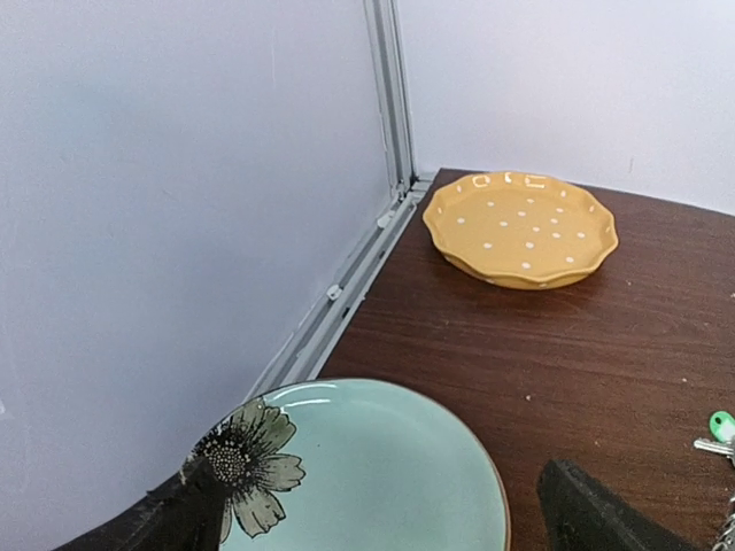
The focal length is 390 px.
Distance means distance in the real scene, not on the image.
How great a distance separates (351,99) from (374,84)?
0.222ft

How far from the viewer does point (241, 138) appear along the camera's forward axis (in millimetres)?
262

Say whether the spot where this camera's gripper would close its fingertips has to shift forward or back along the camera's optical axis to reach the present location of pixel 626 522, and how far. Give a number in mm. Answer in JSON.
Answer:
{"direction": "back", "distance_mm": 38}

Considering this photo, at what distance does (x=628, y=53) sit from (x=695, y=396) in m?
0.367

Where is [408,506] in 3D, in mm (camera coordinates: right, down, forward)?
(16, 122, 191)

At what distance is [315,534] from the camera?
18.6 centimetres

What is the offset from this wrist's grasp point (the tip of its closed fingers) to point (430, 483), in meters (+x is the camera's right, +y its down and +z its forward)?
(0.028, 0.058, 0.103)

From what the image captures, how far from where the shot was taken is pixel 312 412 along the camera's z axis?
24.0 cm

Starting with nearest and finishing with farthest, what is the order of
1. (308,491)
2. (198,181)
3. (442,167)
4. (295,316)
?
(308,491) → (198,181) → (295,316) → (442,167)

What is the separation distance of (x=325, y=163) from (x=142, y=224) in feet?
0.693

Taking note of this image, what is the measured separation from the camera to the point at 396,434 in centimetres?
22.1

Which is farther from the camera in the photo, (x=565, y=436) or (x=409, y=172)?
(x=409, y=172)

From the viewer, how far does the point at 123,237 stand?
18.8 cm

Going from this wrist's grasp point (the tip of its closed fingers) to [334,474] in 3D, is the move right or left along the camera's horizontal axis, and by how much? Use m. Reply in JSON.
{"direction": "left", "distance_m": 0.027}

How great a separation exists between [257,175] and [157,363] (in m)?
0.160

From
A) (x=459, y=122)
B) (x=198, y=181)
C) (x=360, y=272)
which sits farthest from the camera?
(x=459, y=122)

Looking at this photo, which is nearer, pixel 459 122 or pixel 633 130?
pixel 633 130

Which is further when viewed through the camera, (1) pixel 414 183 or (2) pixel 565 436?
(1) pixel 414 183

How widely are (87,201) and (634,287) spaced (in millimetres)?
415

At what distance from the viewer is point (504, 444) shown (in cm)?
22.0

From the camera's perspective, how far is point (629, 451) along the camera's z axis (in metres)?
0.197

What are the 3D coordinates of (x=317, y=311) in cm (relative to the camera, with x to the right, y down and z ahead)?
(-5.8, 2.3, 36.2)

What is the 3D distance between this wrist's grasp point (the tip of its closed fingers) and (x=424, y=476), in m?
0.123

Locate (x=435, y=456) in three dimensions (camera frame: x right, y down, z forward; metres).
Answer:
(0.033, 0.097, 0.206)

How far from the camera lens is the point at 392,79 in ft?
1.472

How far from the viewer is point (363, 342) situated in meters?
0.299

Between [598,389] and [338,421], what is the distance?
181 millimetres
